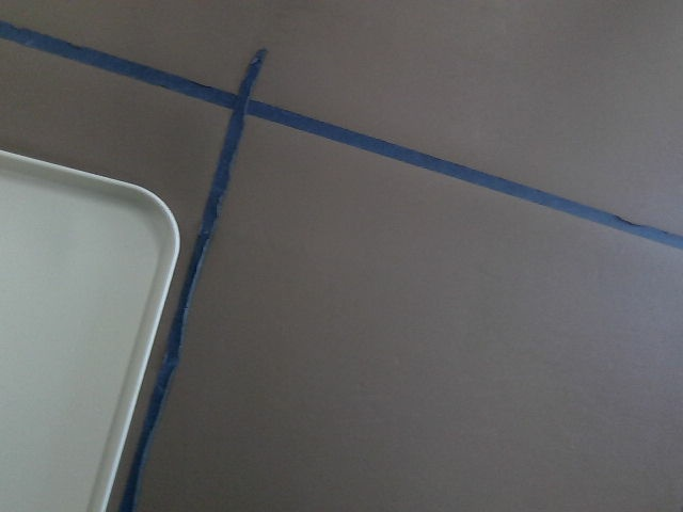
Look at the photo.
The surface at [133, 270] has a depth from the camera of 29.0cm.
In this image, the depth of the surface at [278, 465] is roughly 30.7cm.
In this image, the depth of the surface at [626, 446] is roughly 36.9cm.
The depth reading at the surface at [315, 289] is 31.9cm.
